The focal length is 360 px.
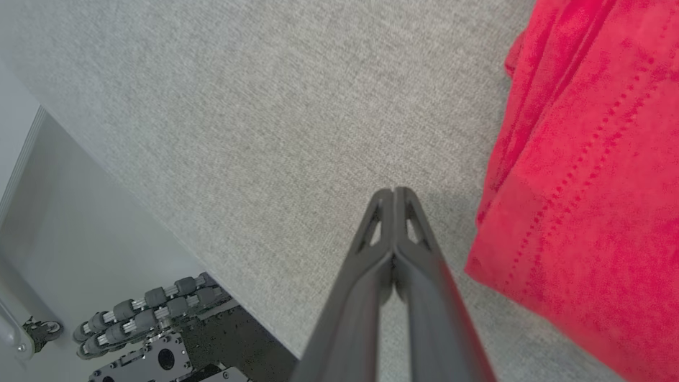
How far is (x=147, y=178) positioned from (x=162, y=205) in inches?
0.74

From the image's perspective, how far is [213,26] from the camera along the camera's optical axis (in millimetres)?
187

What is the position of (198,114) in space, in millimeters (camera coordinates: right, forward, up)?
(-73, 192, 40)

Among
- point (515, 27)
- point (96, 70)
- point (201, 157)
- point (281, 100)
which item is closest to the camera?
point (515, 27)

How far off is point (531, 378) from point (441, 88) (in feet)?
0.393

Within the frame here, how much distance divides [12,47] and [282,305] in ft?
0.903

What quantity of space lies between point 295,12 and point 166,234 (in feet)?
0.477

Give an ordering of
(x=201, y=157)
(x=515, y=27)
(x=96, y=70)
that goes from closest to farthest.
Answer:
1. (x=515, y=27)
2. (x=201, y=157)
3. (x=96, y=70)

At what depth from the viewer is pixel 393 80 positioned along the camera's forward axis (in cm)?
15.0

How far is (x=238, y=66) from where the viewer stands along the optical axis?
18.1 centimetres

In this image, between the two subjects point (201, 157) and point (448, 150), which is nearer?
point (448, 150)

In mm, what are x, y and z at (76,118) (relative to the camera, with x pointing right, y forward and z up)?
(-167, 239, 47)

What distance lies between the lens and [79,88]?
0.765ft

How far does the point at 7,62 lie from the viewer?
0.270 metres

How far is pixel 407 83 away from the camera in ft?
0.486

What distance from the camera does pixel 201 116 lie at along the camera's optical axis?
0.629 ft

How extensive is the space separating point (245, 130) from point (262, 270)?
7.0cm

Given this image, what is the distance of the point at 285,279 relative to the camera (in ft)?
0.585

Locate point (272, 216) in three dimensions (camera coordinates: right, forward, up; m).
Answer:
(-0.032, 0.177, -0.012)

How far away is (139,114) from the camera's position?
211 millimetres

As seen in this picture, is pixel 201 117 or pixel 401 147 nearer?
pixel 401 147

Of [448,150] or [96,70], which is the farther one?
[96,70]

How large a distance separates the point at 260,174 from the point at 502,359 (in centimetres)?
13.3
